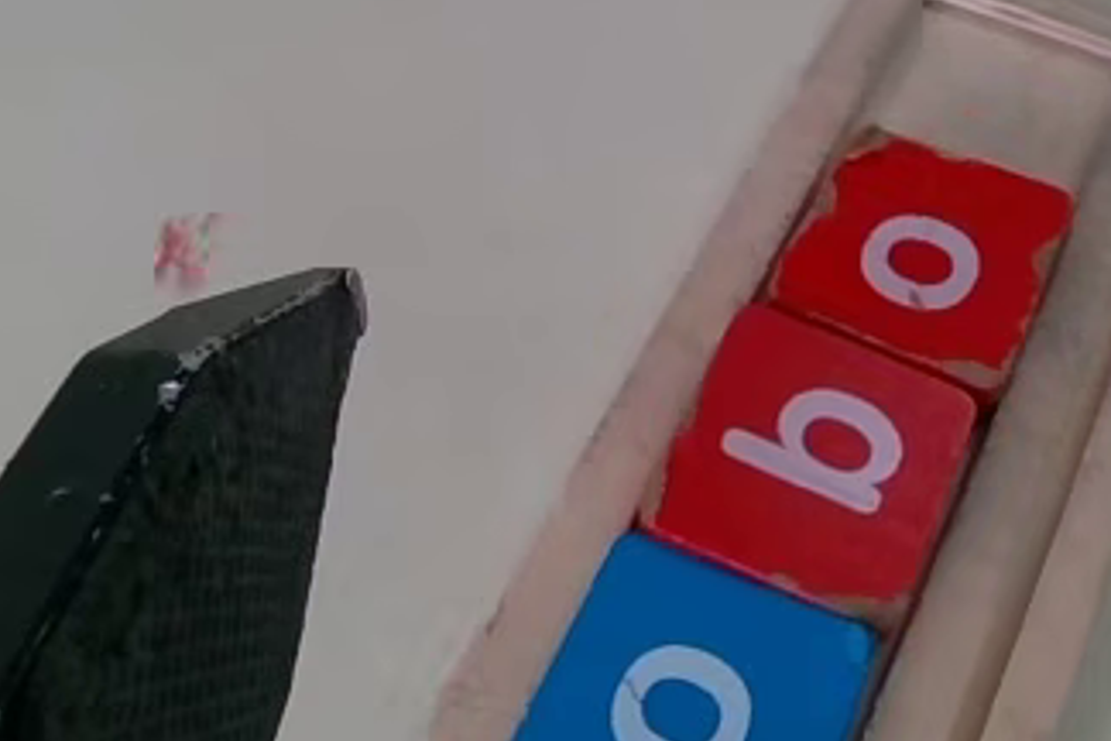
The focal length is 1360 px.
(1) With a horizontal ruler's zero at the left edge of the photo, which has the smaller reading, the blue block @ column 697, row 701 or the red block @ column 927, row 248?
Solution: the blue block
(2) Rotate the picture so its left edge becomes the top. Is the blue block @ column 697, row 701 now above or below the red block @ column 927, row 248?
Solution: above
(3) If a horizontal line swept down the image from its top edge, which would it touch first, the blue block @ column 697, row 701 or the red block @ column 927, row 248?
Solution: the red block
